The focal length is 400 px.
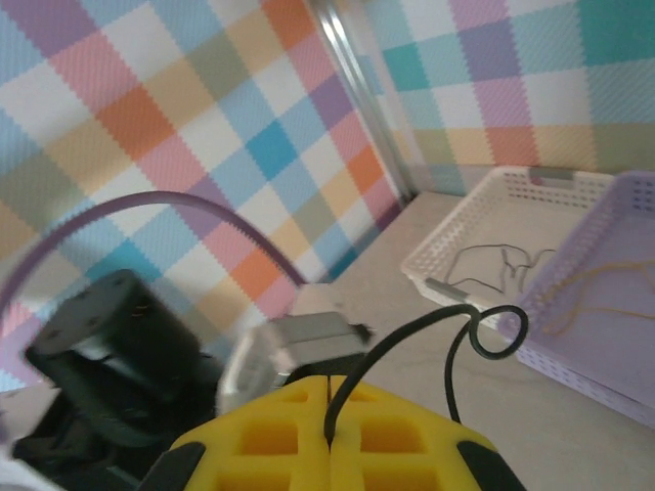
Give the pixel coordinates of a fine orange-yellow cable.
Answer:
[605,269]

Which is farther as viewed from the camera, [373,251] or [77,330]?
[373,251]

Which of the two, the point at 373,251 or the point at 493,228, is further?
the point at 373,251

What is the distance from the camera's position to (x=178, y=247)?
0.71 metres

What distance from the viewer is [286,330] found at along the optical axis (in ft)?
0.47

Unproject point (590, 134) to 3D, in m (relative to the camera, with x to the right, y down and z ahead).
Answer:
(0.401, -0.169, 0.598)

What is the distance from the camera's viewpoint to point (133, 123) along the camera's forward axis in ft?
2.07

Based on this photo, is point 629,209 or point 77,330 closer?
point 77,330

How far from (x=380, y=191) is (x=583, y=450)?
26.04 inches

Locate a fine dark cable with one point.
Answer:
(491, 258)

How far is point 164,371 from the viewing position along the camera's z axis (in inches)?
7.95

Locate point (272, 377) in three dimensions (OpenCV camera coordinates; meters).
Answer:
(-0.017, 0.046, 0.140)

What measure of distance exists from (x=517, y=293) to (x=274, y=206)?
46.8 cm

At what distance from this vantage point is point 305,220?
2.831 feet

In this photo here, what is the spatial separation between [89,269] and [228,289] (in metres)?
0.25

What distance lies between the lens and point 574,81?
56.2 cm

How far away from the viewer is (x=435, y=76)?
72.2 cm

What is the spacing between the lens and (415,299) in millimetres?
724

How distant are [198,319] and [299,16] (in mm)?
607
